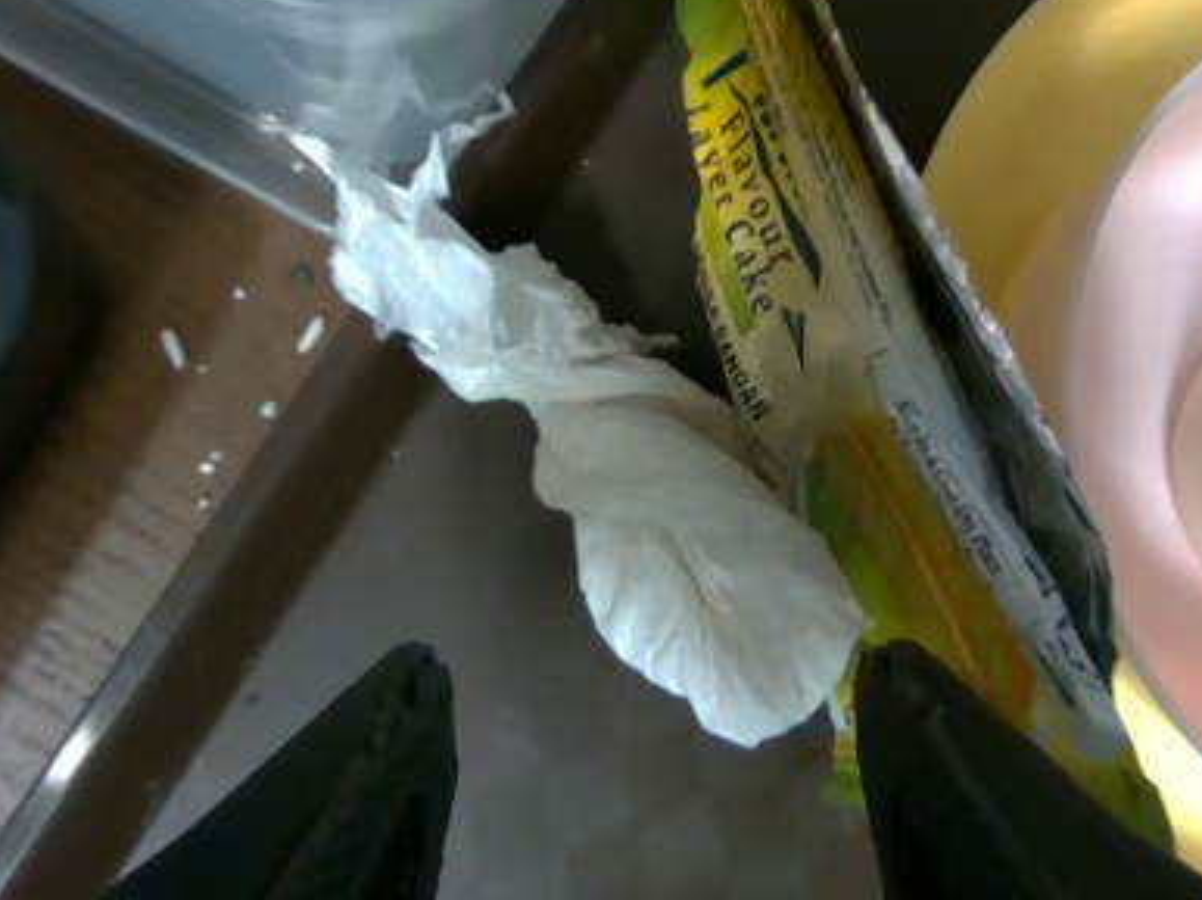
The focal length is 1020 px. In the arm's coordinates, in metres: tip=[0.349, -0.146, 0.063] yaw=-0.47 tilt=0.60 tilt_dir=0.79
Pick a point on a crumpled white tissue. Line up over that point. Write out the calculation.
Crumpled white tissue: at (611, 496)
Spot straight below the gripper: (552, 597)
Gap right in the picture ≈ 0.004 m
Gap up in the picture ≈ 0.017 m
Picture right, in the arm's axes = (cos(yaw), sin(yaw)) = (cos(-0.47), sin(-0.47)) = (0.892, -0.453)
Picture up, in the arm's axes = (-sin(yaw), cos(yaw)) = (0.453, 0.892)
Move = gap right · picture right + gap up · picture up = 0.004 · (0.892, -0.453) + 0.017 · (0.453, 0.892) = (0.011, 0.013) m
Target = tip + move = (0.349, -0.146) + (0.011, 0.013) = (0.360, -0.133) m
Distance to move = √(0.011² + 0.013²) = 0.017 m
Lined up before moving (within 0.02 m)? 0.017 < 0.02, so yes
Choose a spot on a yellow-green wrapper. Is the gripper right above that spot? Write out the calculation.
Yellow-green wrapper: at (811, 341)
Spot straight below the gripper: (552, 597)
Gap right in the picture ≈ 0.032 m
Gap up in the picture ≈ 0.039 m
Picture right, in the arm's axes = (cos(yaw), sin(yaw)) = (cos(-0.47), sin(-0.47)) = (0.892, -0.453)
Picture up, in the arm's axes = (-sin(yaw), cos(yaw)) = (0.453, 0.892)
Move = gap right · picture right + gap up · picture up = 0.032 · (0.892, -0.453) + 0.039 · (0.453, 0.892) = (0.046, 0.020) m
Target = tip + move = (0.349, -0.146) + (0.046, 0.020) = (0.395, -0.126) m
Distance to move = √(0.046² + 0.020²) = 0.050 m
Lined up (within 0.02 m)? 0.050 ≥ 0.02, so no
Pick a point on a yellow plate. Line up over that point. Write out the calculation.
Yellow plate: at (1029, 91)
Spot straight below the gripper: (552, 597)
Gap right in the picture ≈ 0.075 m
Gap up in the picture ≈ 0.083 m
Picture right, in the arm's axes = (cos(yaw), sin(yaw)) = (cos(-0.47), sin(-0.47)) = (0.892, -0.453)
Picture up, in the arm's axes = (-sin(yaw), cos(yaw)) = (0.453, 0.892)
Move = gap right · picture right + gap up · picture up = 0.075 · (0.892, -0.453) + 0.083 · (0.453, 0.892) = (0.104, 0.040) m
Target = tip + move = (0.349, -0.146) + (0.104, 0.040) = (0.453, -0.106) m
Distance to move = √(0.104² + 0.040²) = 0.111 m
Lined up before moving (within 0.02 m)? 0.111 ≥ 0.02, so no
